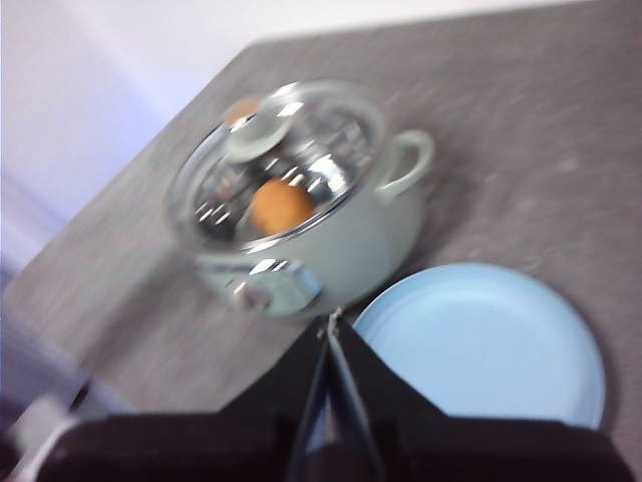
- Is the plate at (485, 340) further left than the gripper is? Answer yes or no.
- no
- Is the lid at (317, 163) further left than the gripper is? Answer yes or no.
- yes
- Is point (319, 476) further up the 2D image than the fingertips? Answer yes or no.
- no
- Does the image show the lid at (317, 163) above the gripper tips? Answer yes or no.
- yes
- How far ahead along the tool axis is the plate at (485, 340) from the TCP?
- 21.1 cm
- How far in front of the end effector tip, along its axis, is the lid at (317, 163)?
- 40.2 cm
